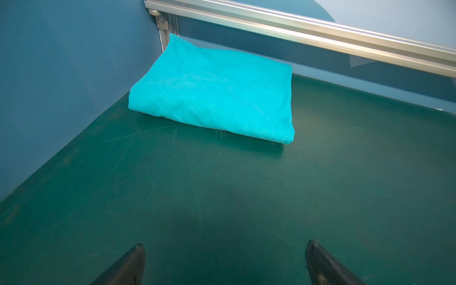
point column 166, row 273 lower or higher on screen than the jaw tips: Lower.
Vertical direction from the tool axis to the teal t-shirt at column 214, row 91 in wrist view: Up.
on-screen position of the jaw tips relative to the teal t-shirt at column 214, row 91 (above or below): Below.
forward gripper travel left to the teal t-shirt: 17.0cm.
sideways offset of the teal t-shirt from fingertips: Left 1.4cm.
